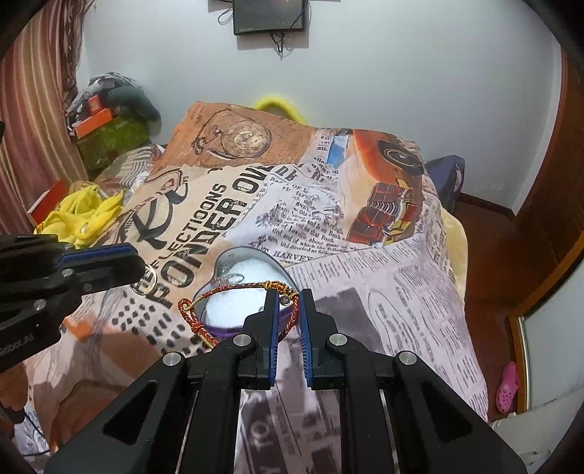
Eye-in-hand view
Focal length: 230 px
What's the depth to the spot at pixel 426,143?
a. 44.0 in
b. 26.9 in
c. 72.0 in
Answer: a.
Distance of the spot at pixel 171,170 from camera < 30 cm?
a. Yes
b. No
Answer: b.
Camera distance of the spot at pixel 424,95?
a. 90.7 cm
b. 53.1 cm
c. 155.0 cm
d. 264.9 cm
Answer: a.
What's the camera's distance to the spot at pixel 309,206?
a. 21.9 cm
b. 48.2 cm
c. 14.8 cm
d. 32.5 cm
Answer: d.
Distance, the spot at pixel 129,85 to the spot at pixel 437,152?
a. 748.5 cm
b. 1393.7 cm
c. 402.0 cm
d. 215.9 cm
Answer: d.
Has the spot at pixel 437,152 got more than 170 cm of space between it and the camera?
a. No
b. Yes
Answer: a.
